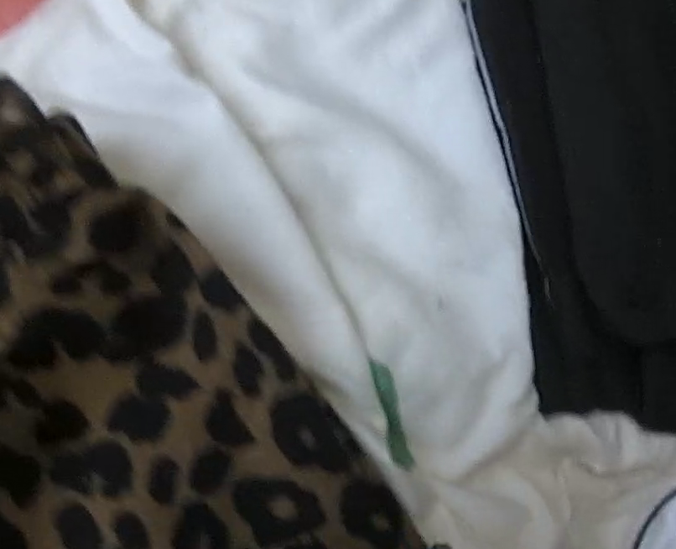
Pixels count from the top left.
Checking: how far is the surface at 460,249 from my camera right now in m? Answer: 0.230
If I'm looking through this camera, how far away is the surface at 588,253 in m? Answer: 0.230
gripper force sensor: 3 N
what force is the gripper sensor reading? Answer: 3 newtons
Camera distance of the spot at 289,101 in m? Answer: 0.230
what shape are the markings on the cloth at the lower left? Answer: irregular spots and rings
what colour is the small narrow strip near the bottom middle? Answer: green
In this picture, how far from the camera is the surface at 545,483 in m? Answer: 0.212
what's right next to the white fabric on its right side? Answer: a black fabric-like item is next to it on the right.
